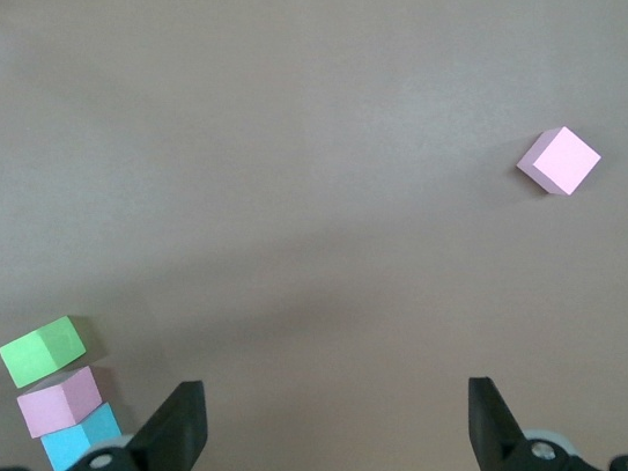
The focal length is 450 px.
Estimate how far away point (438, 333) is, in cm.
63.1
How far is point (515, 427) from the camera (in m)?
0.116
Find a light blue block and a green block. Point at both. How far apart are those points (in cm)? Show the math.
Light blue block: pixel (66, 446), depth ~ 59.4 cm
Green block: pixel (35, 355), depth ~ 57.3 cm
Gap across the image ~ 13.0 cm
Depth gap = 59.4 - 57.3 = 2.1 cm
Total distance = sqrt(gap across the image**2 + depth gap**2) = sqrt(13.0**2 + 2.1**2) = 13.2 cm
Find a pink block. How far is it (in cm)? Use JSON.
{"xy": [66, 398], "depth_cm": 58.1}
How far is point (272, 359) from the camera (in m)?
0.640
